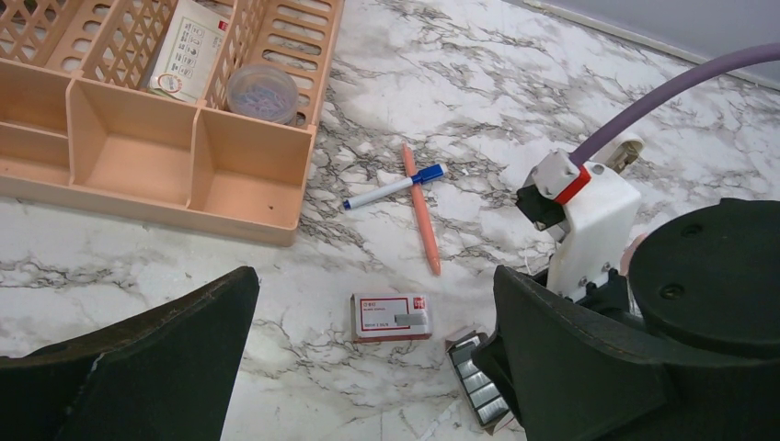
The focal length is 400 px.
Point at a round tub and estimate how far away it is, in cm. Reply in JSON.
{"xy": [262, 92], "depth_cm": 34.6}
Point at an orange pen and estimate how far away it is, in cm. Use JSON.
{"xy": [420, 211], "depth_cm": 39.2}
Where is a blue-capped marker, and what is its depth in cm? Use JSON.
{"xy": [391, 188], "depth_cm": 38.9}
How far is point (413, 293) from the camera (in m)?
0.368
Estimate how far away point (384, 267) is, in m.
0.370
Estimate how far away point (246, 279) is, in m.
0.137
